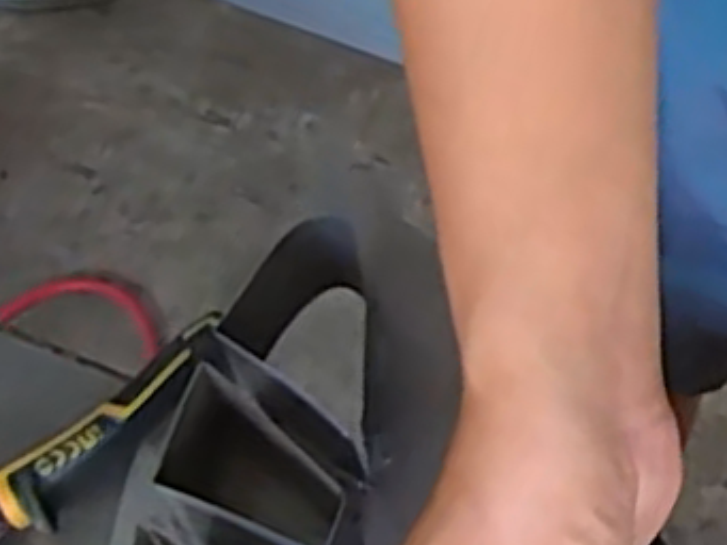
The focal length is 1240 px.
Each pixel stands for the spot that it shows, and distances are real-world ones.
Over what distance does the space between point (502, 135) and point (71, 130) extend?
4.567ft

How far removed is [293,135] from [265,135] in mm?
37

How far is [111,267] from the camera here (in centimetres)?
149.7

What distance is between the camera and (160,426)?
0.49 meters

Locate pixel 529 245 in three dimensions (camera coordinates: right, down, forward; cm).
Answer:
(4.4, -0.7, 32.1)

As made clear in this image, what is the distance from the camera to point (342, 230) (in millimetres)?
489

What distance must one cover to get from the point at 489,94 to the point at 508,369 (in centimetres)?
7.2

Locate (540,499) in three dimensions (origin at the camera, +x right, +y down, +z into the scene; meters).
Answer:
(0.045, 0.058, 0.314)

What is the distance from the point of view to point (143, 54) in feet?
5.56

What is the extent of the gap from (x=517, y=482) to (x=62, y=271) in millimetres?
1220

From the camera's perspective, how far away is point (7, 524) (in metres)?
0.47

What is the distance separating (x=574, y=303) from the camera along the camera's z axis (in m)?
0.32

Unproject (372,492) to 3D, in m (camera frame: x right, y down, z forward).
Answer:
(0.004, 0.083, 0.468)

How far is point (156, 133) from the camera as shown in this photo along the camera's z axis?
1.63 m

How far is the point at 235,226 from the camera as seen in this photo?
151.9cm

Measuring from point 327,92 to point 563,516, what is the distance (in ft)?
4.35

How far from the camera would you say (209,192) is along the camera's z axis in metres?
1.56

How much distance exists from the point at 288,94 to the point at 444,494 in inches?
52.24
